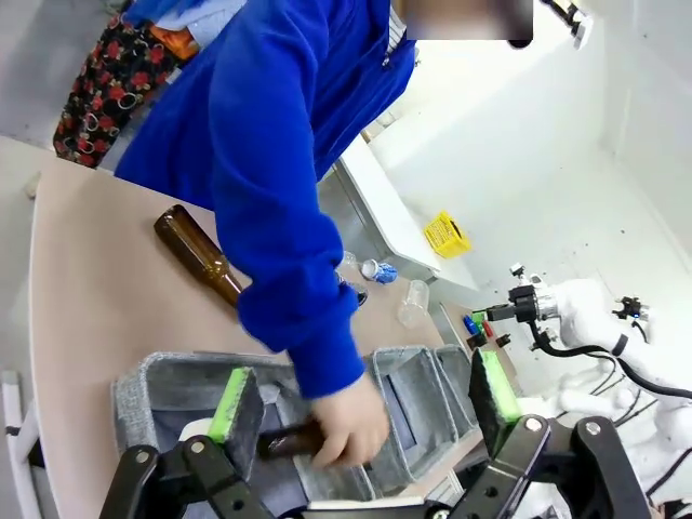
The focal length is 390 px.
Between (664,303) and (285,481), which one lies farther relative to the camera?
(664,303)

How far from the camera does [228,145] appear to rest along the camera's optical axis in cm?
34.7

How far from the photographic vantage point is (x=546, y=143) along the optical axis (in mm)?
2561

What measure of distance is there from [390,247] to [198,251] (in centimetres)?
102.3

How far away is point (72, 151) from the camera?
1.09 m

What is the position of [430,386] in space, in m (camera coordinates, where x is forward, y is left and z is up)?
(0.786, -0.178, -0.255)

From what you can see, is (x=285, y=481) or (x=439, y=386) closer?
(x=285, y=481)

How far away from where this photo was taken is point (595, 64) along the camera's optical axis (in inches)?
73.46

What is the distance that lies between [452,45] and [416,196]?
3.351ft

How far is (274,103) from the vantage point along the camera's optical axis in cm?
34.7

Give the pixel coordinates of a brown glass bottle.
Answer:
(283, 439)

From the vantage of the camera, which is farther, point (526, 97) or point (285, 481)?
point (526, 97)

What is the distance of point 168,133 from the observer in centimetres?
57.3

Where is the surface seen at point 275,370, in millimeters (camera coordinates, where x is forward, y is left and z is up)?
(499, 93, -138)

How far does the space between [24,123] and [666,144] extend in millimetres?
3626

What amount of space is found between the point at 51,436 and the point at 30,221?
127.3cm

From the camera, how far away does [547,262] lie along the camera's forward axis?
10.249ft

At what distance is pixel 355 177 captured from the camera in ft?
5.24
